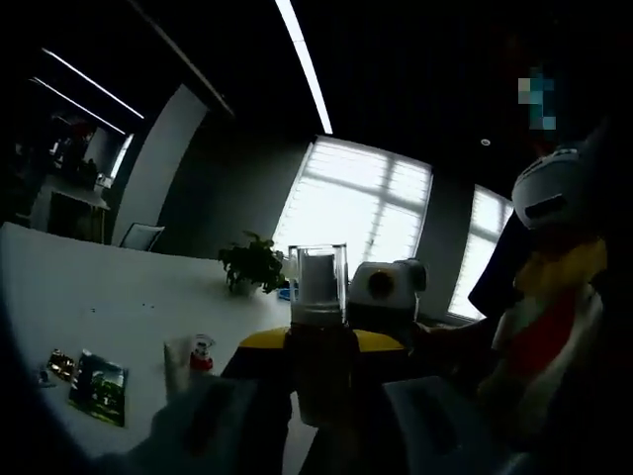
| point-to-point distance the surface at (284,152)–the surface at (213,157) | 4 feet. |
| far object the surface at (213,157) vs the surface at (477,230) | The surface at (213,157). |
| the surface at (284,152)/the surface at (421,253) farther from lens | The surface at (284,152). |
